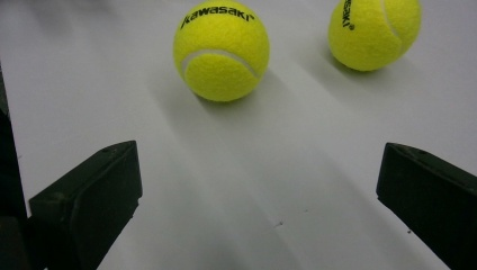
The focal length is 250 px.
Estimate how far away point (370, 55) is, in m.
0.185
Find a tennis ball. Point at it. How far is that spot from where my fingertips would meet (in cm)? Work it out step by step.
Where the fingertips would meet: at (257, 149), depth ≈ 11.2 cm
Tennis ball: at (221, 38), depth ≈ 14.0 cm
Forward = object depth − fingertip depth = 14.0 − 11.2 = 2.8 cm
Right of the fingertips ≈ -1.9 cm
Down from the fingertips ≈ -6.1 cm
Straight-line distance = √(forward² + right² + down²) = √(2.8² + (-1.9)² + (-6.1)²) = 7.0 cm
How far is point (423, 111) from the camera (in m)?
0.196
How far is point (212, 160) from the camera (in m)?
0.163
